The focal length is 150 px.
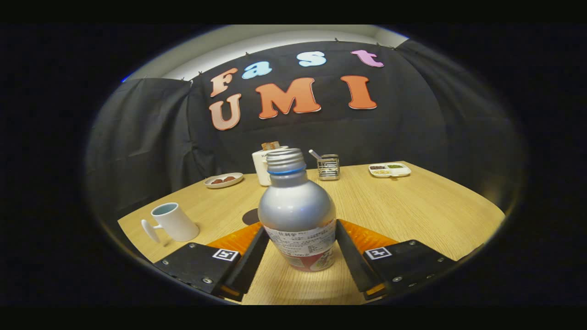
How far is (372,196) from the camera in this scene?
0.385 m

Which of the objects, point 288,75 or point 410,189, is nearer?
point 410,189

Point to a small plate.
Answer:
(223,180)

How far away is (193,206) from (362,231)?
562 mm

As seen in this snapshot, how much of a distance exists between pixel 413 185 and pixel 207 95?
1455 millimetres

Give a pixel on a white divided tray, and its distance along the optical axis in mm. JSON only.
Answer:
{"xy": [390, 170], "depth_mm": 521}

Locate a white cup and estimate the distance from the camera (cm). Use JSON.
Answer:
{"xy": [176, 222], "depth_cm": 21.5}

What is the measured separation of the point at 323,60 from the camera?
0.703 metres

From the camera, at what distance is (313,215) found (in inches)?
4.37

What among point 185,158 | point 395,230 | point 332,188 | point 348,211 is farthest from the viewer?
point 185,158

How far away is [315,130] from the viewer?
0.857 meters

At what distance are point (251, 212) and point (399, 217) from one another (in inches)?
14.73

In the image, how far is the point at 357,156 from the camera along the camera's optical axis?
33.57 inches

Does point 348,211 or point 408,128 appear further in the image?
point 408,128

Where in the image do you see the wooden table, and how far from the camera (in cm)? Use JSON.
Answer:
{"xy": [412, 211], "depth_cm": 26.7}

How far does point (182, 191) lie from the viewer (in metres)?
0.629

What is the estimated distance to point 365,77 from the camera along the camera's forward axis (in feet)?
2.276

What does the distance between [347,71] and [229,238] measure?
1.053 meters

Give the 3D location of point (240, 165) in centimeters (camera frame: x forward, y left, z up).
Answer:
(102.1, 41.0, 4.4)

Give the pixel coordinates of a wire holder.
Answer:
(329, 167)

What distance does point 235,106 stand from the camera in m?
0.898

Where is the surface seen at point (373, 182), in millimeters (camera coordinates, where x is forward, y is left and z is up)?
(479, -267, -45)

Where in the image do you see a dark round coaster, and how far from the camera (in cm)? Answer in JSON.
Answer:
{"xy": [250, 216], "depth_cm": 36.4}
